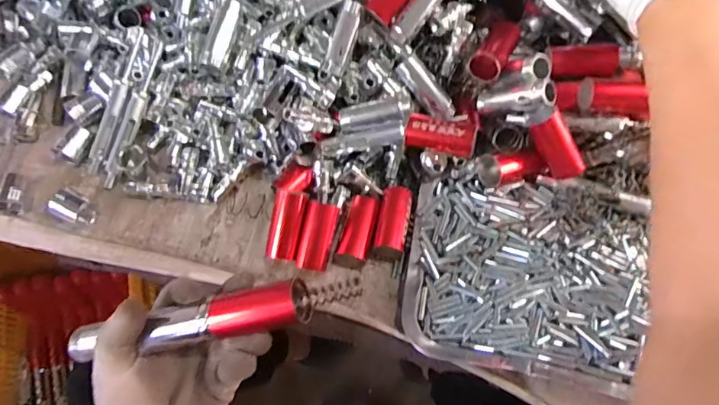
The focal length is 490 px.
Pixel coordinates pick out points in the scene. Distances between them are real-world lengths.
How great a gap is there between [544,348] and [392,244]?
5.95 inches

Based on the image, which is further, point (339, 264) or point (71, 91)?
point (71, 91)

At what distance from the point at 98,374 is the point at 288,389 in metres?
0.736

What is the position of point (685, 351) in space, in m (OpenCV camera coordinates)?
(0.166, 0.076, 0.248)

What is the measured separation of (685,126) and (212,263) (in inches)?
15.20

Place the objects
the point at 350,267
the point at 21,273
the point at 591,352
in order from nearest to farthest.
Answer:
the point at 591,352, the point at 350,267, the point at 21,273

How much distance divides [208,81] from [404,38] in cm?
20.1

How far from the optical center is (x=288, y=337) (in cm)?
81.8

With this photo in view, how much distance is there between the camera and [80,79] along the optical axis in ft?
1.751

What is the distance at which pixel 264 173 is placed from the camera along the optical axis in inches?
19.69

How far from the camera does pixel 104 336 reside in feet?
1.025

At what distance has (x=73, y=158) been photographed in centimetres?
49.6

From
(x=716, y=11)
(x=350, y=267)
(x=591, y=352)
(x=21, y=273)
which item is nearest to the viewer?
(x=716, y=11)

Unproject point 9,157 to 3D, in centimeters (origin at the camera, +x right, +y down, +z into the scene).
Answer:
(-35.8, -4.6, 49.8)

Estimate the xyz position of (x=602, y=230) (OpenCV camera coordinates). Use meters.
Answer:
(0.214, 0.025, 0.429)

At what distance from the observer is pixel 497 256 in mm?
417

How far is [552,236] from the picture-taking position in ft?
1.379

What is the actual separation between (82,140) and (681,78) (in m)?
0.525

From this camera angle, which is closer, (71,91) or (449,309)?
(449,309)

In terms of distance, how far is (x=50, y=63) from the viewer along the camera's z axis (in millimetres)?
547

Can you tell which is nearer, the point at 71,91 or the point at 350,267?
the point at 350,267

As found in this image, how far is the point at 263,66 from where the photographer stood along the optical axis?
19.02 inches

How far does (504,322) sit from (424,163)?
15.9 cm
